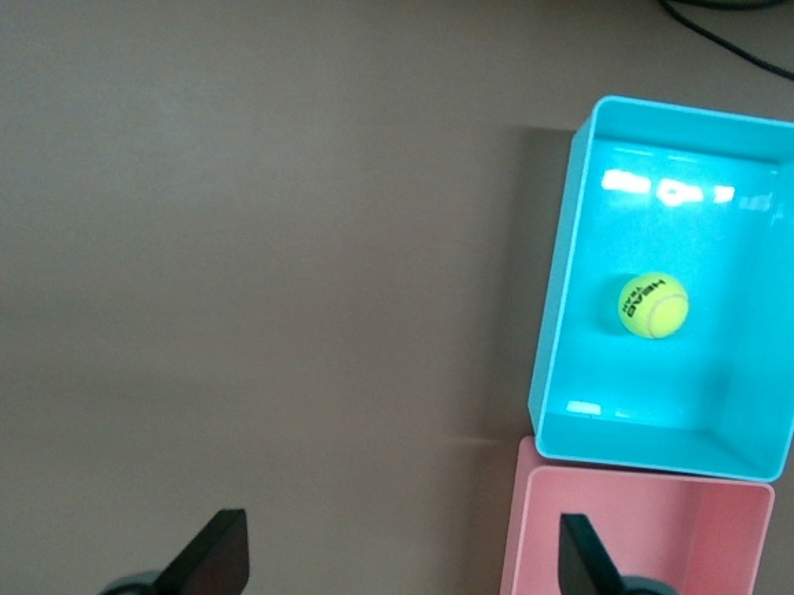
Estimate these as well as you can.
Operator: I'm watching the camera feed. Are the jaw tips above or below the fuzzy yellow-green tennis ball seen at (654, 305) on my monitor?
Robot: below
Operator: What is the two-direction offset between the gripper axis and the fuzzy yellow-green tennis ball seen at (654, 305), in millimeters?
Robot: right: 215 mm, up: 45 mm
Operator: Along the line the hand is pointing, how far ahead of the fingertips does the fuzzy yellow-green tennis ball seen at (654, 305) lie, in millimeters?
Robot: about 345 mm
